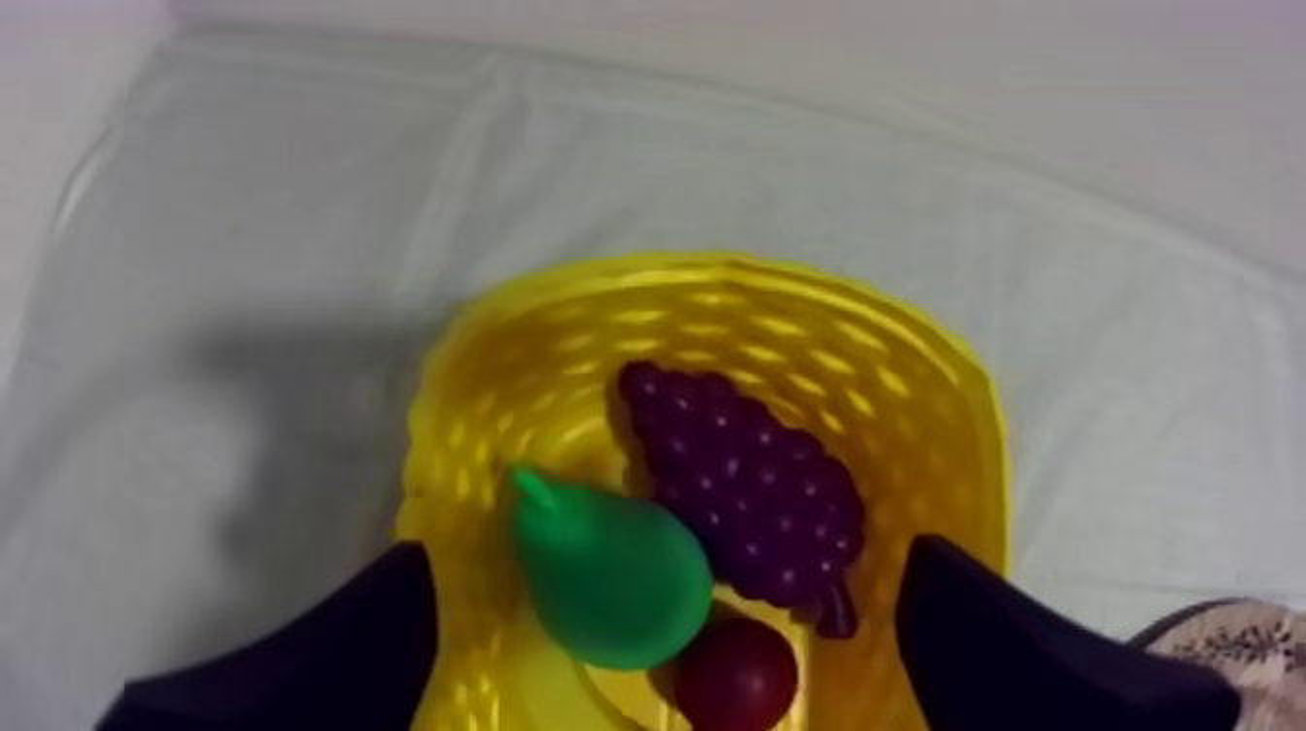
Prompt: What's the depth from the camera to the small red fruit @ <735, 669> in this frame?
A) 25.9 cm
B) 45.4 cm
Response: A)

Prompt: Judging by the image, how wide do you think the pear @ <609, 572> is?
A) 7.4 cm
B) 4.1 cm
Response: A)

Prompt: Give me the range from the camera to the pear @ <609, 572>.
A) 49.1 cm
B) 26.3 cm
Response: B)

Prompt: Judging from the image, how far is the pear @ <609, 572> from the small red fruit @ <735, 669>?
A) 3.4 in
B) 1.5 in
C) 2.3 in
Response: C)

